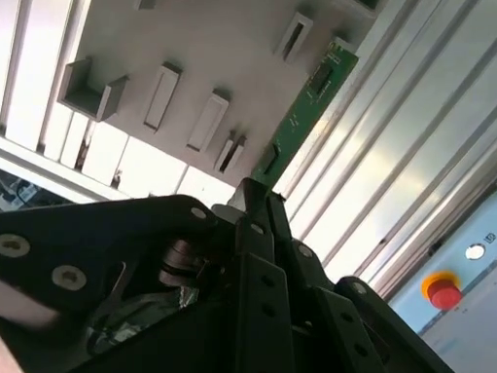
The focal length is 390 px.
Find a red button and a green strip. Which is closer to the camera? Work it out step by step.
Red button: at (443, 293), depth ≈ 37.2 cm
Green strip: at (316, 95), depth ≈ 16.4 cm
Comparison: 16.4 < 37.2
Closer to the camera: green strip
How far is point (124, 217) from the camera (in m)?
0.099
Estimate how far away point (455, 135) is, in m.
0.346
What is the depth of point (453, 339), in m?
0.431
